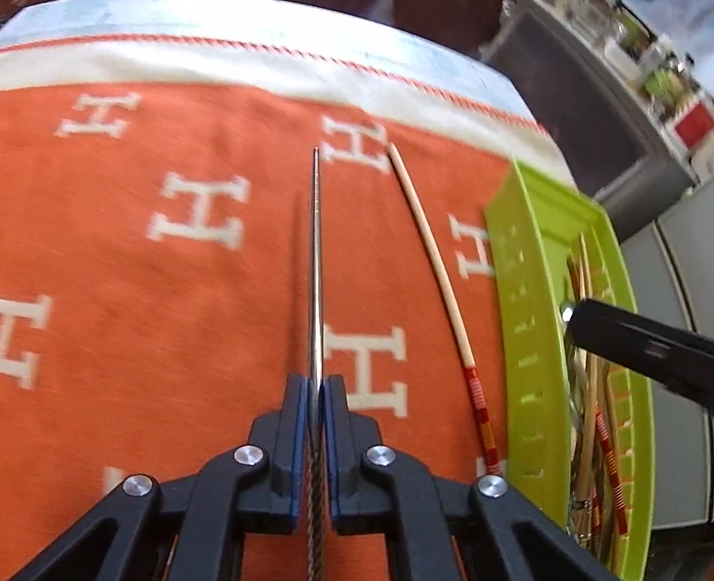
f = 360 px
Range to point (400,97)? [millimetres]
277 millimetres.
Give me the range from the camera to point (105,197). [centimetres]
15.2 centimetres.
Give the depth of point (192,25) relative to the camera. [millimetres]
243 millimetres.
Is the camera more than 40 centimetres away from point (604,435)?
No.
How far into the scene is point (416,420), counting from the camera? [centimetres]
16.7 centimetres.
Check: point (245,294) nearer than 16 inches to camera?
Yes.
